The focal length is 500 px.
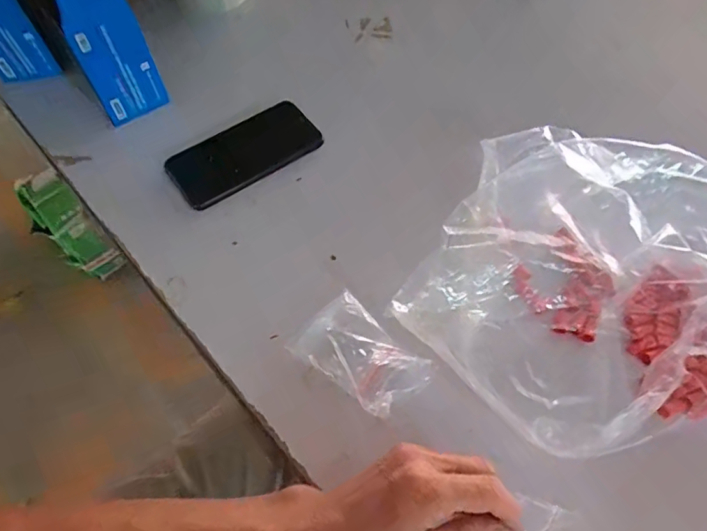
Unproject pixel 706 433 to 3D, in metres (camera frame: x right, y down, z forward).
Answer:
(0.281, 0.134, 0.402)

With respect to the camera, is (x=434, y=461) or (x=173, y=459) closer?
(x=434, y=461)

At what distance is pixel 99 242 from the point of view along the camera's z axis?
1.225 m

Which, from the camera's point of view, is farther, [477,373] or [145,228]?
[145,228]

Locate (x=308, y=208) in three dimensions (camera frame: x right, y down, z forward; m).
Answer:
(-0.047, -0.060, 0.530)

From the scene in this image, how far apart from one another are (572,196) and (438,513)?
0.322 m

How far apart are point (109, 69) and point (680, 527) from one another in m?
0.678

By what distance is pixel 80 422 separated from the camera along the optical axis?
4.367ft

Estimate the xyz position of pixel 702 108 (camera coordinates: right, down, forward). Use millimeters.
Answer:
(506, -227, 729)

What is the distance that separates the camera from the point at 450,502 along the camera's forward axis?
301 millimetres

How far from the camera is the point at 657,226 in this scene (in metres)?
0.495

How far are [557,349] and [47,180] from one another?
1.244 m

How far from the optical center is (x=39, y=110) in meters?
0.716

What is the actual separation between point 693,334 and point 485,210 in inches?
7.61

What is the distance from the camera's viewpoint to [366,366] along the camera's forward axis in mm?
402

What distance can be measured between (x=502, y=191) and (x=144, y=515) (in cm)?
38.0

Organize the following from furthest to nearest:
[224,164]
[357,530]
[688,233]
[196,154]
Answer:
1. [224,164]
2. [196,154]
3. [688,233]
4. [357,530]

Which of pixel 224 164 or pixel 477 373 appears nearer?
pixel 477 373

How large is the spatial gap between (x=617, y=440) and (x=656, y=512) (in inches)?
3.08

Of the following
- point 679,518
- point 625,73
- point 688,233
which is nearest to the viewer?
point 679,518

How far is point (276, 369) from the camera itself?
42.8cm

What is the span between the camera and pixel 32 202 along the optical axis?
131.1 centimetres

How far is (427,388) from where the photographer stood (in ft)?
1.314
